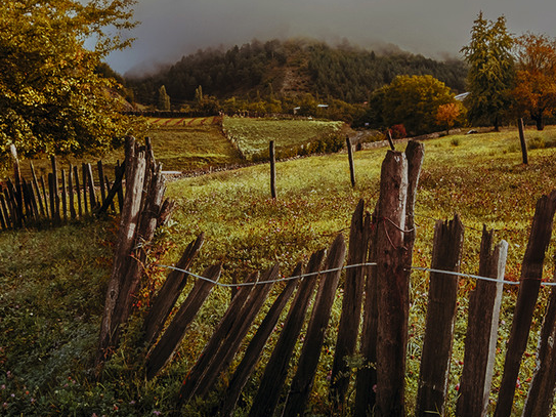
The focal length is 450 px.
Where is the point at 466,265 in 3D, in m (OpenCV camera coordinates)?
(3.34, 0.98, 8.27)

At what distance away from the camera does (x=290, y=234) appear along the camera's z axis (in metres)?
10.5

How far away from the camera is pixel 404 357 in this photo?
3.37 metres

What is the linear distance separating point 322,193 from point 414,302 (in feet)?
36.3

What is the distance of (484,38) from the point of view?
56241mm

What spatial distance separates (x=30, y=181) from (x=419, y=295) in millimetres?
12313

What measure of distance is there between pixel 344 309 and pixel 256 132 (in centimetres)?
6545

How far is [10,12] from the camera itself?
45.2ft

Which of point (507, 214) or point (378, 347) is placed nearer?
point (378, 347)

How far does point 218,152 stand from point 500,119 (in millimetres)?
36284

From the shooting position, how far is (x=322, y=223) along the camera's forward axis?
472 inches

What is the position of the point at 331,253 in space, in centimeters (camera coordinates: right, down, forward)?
(41, 34, 358)

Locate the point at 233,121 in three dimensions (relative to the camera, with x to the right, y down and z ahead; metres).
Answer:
(-7.51, -14.81, 73.70)

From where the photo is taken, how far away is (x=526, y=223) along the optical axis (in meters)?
11.4

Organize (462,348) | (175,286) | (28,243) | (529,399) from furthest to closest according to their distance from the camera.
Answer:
(28,243)
(462,348)
(175,286)
(529,399)

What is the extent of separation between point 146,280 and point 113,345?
0.73 metres

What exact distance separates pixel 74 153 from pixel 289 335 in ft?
48.0

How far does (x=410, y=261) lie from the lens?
10.3 feet

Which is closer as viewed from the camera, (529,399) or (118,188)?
(529,399)

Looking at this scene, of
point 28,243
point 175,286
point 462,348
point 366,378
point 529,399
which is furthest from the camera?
point 28,243

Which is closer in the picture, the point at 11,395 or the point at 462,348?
the point at 11,395

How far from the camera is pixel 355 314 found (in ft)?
11.9

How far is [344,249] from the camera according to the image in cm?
367
